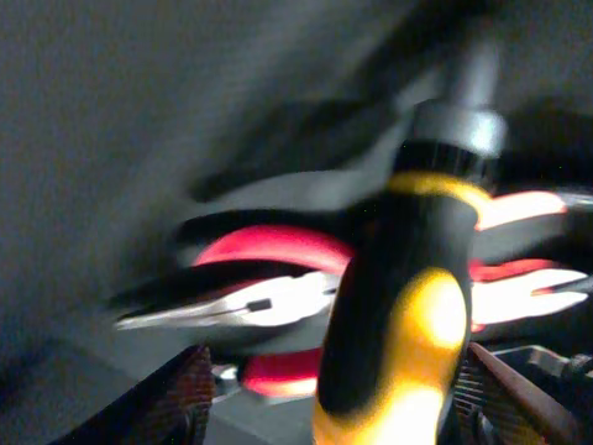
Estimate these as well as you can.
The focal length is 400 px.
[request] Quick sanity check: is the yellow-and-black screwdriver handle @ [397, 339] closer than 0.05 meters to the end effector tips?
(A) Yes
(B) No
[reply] A
